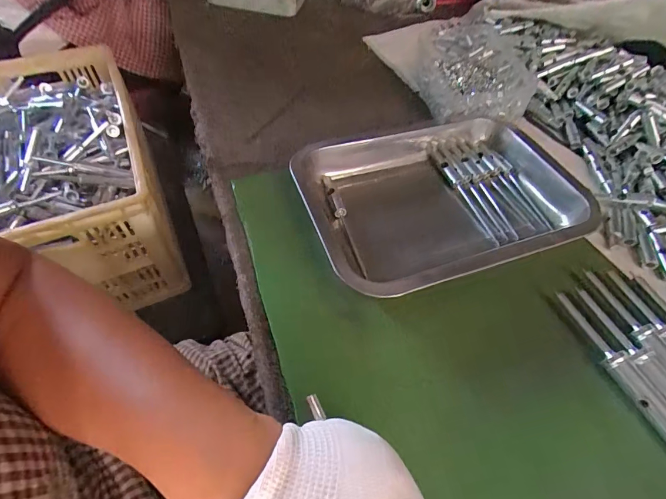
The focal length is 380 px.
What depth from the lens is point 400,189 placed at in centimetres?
40.5

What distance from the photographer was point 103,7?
773mm

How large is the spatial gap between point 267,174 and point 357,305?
0.18m

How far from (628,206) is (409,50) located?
1.205 ft

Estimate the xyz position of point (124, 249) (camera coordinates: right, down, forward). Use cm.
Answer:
(-32.6, 0.0, 59.2)

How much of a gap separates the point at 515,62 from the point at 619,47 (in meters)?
0.14

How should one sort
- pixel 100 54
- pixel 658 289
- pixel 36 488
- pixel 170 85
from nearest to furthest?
pixel 36 488, pixel 658 289, pixel 100 54, pixel 170 85

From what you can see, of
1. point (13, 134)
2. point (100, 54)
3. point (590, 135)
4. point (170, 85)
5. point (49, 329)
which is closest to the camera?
point (49, 329)

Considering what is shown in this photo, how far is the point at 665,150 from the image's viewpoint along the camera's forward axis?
0.42 m

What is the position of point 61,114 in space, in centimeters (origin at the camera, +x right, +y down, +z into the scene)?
(-47.9, -23.9, 66.9)

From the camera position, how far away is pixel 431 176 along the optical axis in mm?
411

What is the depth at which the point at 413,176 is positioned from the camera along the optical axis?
414 mm

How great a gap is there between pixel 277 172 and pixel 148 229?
0.29m

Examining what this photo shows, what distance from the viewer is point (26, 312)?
0.23 meters

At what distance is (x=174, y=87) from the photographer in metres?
0.98

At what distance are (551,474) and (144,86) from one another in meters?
1.20

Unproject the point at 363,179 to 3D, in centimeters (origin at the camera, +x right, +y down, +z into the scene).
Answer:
(3.3, -7.5, 40.7)

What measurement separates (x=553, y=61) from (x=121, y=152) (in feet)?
2.15

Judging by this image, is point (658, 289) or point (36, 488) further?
point (658, 289)

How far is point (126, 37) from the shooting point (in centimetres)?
82.2

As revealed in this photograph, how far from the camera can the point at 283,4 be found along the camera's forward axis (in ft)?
2.21

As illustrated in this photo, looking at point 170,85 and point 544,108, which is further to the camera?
point 170,85

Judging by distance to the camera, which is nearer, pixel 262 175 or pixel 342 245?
pixel 342 245
